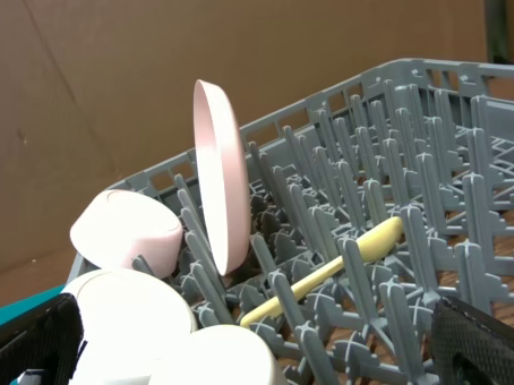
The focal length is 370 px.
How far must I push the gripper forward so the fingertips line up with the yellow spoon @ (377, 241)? 6.8 in
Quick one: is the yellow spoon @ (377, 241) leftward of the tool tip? no
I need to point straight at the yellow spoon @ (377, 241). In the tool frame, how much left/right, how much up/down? right by 3.8 in / down by 3.7 in
